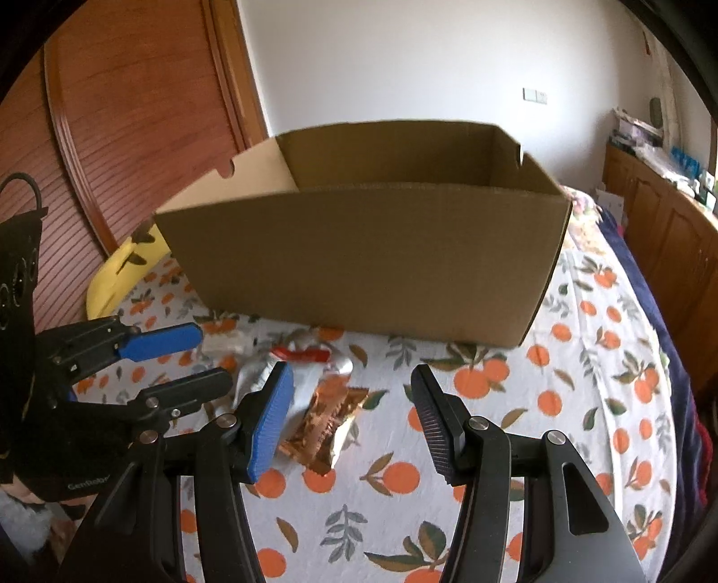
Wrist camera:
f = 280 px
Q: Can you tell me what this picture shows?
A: Black gripper jaws, some with blue pads, reach toward shiny wrapped items in front of an open cardboard box on a fruit-patterned cloth in a room with wooden furniture.
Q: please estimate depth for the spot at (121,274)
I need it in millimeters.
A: 474 mm
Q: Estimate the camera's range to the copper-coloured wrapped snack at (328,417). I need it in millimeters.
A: 149 mm
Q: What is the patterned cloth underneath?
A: The patterned cloth is under the open cardboard box and the shiny wrapped items.
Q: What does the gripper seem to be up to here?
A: Picking up small wrapped items
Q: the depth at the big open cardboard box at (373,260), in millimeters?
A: 156 mm
